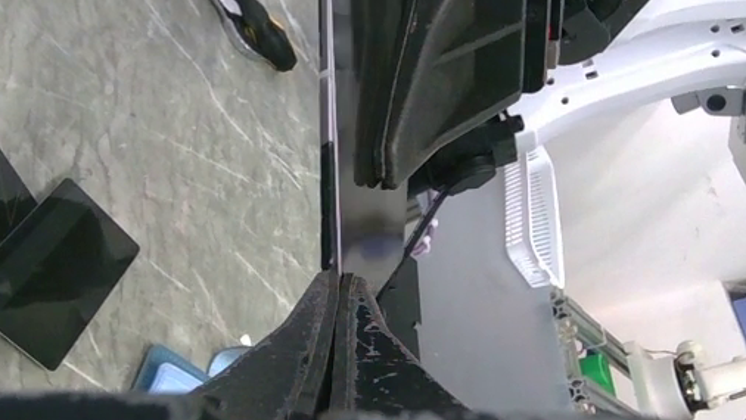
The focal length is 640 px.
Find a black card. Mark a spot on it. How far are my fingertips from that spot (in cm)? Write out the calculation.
Where the fingertips would meet: pixel (343, 288), depth ~ 14.9 cm
Black card: pixel (43, 282), depth ~ 29.4 cm
Forward = object depth - fingertip depth = 29.4 - 14.9 = 14.5 cm
Right of the fingertips ~ -14.5 cm
Down from the fingertips ~ 1.5 cm
Straight-line distance = sqrt(forward**2 + right**2 + down**2) = sqrt(14.5**2 + (-14.5)**2 + 1.5**2) = 20.6 cm
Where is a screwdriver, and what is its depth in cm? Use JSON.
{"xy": [260, 31], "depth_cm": 50.0}
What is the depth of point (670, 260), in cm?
206.8
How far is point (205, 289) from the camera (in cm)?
38.2
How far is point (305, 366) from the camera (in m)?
0.089
